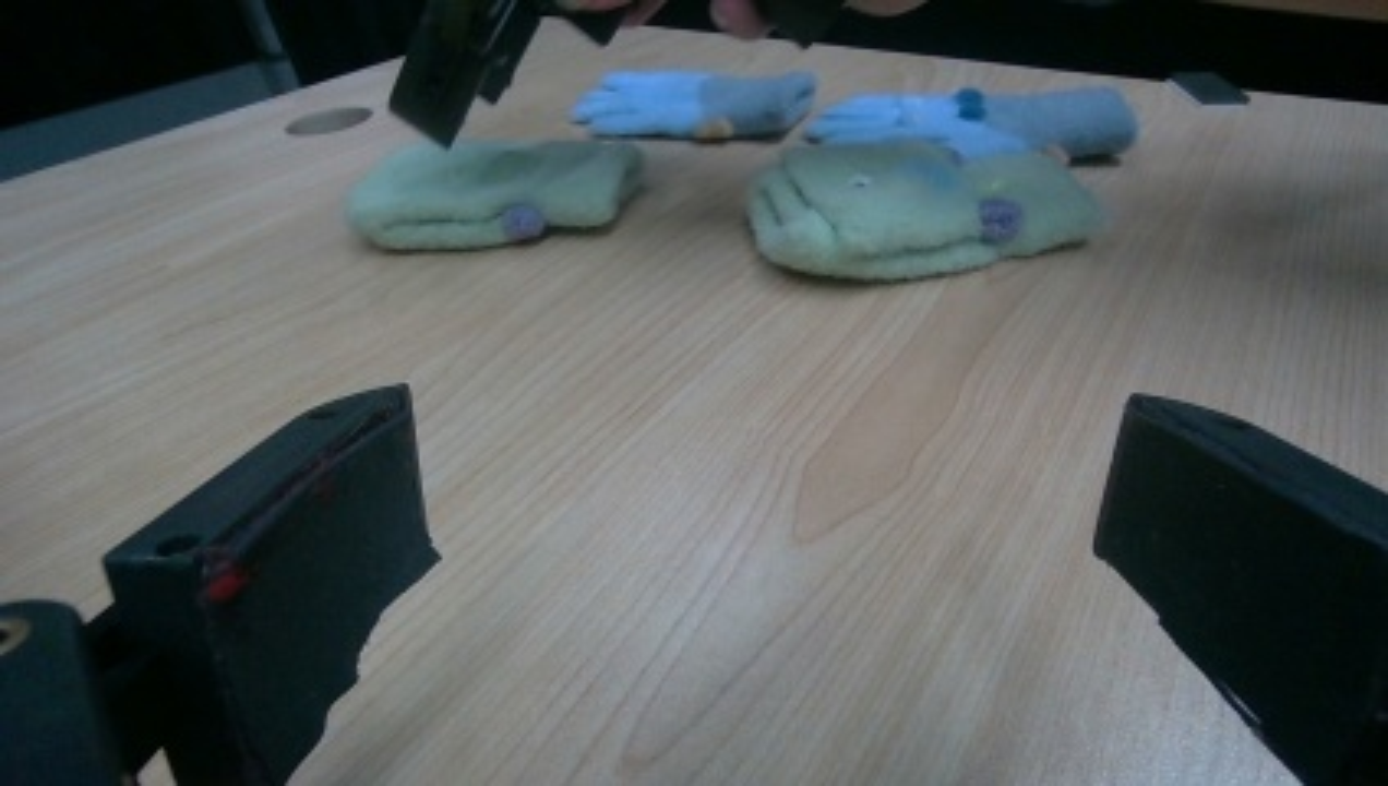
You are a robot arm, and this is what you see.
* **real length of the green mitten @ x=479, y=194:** 11.1 centimetres.
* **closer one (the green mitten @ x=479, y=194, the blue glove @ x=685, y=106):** The green mitten.
